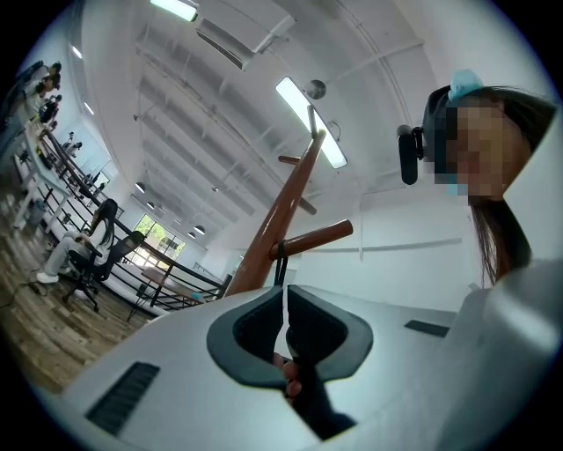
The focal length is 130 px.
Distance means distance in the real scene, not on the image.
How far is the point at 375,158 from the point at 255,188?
266.9cm

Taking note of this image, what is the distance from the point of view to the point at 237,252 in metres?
3.85

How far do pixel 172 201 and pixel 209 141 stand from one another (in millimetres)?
3690

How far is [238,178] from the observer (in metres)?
3.14

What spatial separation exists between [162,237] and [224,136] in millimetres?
4982

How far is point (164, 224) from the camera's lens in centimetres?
443.8

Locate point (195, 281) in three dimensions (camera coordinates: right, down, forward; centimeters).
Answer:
(-234.8, 156.0, 305.3)

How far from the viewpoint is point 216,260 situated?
421.2cm

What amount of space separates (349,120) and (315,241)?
2.01m

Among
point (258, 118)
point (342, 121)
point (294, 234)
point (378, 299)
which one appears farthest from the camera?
point (294, 234)

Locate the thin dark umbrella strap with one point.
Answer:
[279, 268]

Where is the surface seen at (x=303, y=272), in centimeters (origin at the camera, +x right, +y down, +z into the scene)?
(32.0, 76.6, 199.5)

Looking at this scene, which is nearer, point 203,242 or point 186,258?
point 186,258

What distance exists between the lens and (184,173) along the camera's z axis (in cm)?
355.7

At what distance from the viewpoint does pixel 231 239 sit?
4.29 metres

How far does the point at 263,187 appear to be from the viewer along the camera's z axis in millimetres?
3204

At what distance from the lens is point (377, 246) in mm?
1460

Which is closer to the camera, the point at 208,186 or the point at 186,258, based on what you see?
the point at 208,186
